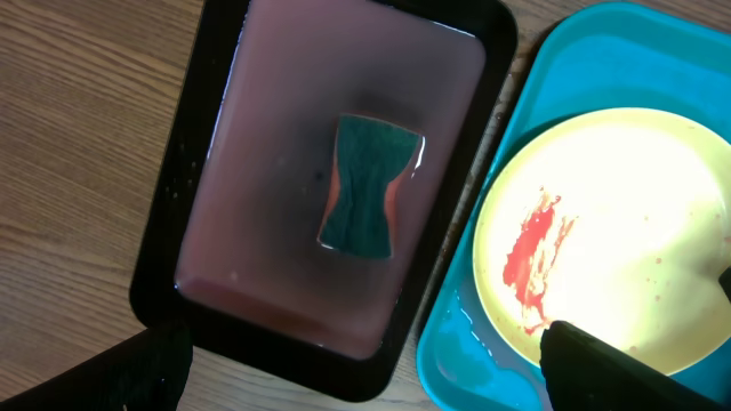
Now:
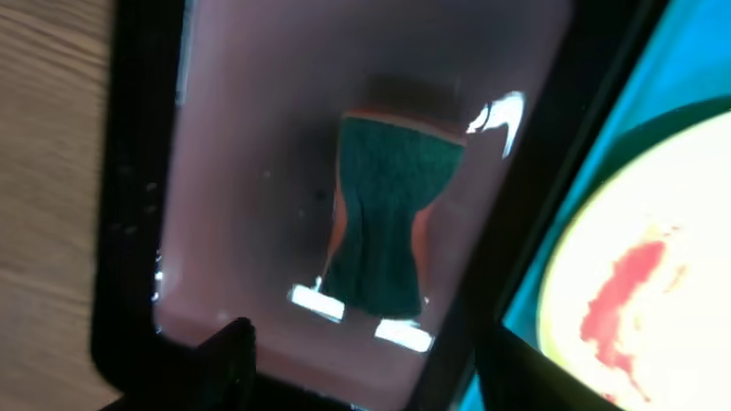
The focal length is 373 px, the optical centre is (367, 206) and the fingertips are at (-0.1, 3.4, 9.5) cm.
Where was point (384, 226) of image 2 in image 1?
[366, 190]
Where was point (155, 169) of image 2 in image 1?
[199, 151]
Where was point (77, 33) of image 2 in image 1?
[150, 57]
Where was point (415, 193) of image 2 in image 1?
[388, 167]
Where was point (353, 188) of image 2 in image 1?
[346, 164]
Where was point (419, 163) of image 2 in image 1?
[391, 146]
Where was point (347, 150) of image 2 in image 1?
[343, 137]
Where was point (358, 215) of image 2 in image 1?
[348, 183]
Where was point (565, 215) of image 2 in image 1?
[487, 184]
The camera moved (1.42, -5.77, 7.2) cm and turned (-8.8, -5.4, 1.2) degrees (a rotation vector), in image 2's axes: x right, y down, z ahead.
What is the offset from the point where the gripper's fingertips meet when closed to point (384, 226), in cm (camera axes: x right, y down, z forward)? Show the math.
Same point in image 1: (366, 190)
Lens distortion: small
With the camera's turn undone = (366, 190) rotated by (8.8, 5.4, -1.2) degrees = (401, 131)
Shift in y = 131 - 226 = -95 px
Pixels from centre = 131 - 206 = -75 px
Depth = (focal length * move down - pixels from centre * move ahead) / shift = (373 * (-5.77) - (-75) * 7.2) / (-95) = (-2152.21 - (-540)) / (-95) = -1612.21 / (-95) = 17.0 cm
Right of the camera = (x - centre x) * depth / focal length = (384 - 367) * 17.0 / 373 = 0.8 cm
Down from the camera = (y - centre y) * depth / focal length = (226 - 206) * 17.0 / 373 = 0.9 cm
From the fingertips = (right, down, depth) - fingertips = (0.8, 0.9, 17.0) - (-0.1, 3.4, 9.5) = (0.9, -2.5, 7.5) cm
If I closed now, would that point be between the fingertips? no
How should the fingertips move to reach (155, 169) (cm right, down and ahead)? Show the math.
Same point in image 1: (199, 151)
Lens distortion: small
With the camera's turn undone = (199, 151) rotated by (8.8, 5.4, -1.2) degrees = (233, 97)
Shift in x = 233 - 155 = 78 px
Pixels from centre = 233 - 367 = -134 px
Depth = (focal length * move right - pixels from centre * move ahead) / shift = (373 * 1.42 - (-134) * 7.2) / 78 = (529.66 - (-964.8)) / 78 = 1494.46 / 78 = 19.2 cm
Right of the camera = (x - centre x) * depth / focal length = (155 - 367) * 19.2 / 373 = -10.9 cm
Down from the camera = (y - centre y) * depth / focal length = (169 - 206) * 19.2 / 373 = -1.9 cm
From the fingertips = (right, down, depth) - fingertips = (-10.9, -1.9, 19.2) - (-0.1, 3.4, 9.5) = (-10.8, -5.3, 9.7) cm
If I closed now, would that point be between the fingertips? no
